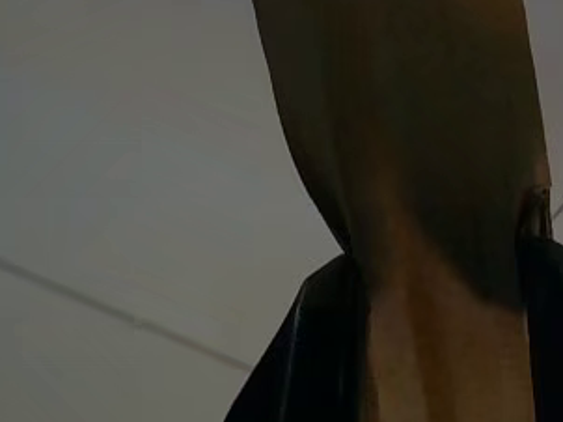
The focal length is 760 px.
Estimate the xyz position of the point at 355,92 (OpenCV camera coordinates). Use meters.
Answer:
(0.011, -0.016, 0.104)

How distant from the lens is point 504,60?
0.102 m

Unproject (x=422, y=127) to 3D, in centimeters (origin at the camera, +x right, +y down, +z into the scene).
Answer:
(2.0, -1.1, 10.3)

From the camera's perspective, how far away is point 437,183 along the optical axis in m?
0.104

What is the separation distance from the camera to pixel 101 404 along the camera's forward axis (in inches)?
35.81

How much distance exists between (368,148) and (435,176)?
0.033 ft

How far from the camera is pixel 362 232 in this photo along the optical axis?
0.107 metres

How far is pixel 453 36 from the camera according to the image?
0.101 m

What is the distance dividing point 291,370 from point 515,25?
0.186 ft

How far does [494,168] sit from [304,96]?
1.14 inches

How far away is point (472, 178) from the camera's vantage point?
0.339ft

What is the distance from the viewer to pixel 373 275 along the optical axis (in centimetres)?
10.7

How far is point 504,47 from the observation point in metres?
0.102

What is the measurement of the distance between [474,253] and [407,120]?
0.021 meters

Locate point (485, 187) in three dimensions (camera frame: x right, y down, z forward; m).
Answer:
(0.029, -0.003, 0.104)

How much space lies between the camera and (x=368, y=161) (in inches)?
4.12
